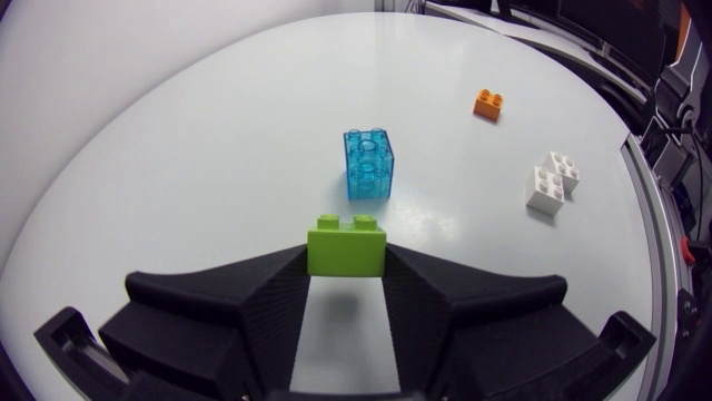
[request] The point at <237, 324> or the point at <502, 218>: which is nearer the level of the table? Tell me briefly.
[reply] The point at <502, 218> is lower.
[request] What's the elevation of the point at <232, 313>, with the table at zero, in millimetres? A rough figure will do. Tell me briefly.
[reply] Its height is 101 mm.
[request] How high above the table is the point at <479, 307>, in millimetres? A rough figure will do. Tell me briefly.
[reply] Its height is 97 mm.
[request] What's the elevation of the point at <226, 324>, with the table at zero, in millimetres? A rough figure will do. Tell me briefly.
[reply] It's 98 mm up.
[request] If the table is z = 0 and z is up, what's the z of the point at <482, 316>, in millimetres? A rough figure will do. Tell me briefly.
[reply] It's 95 mm up.
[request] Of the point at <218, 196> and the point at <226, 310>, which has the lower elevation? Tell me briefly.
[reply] The point at <218, 196> is lower.
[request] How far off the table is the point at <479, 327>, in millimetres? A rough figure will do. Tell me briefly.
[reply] Its height is 93 mm.
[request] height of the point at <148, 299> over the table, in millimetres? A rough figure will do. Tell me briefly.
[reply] It's 104 mm up.
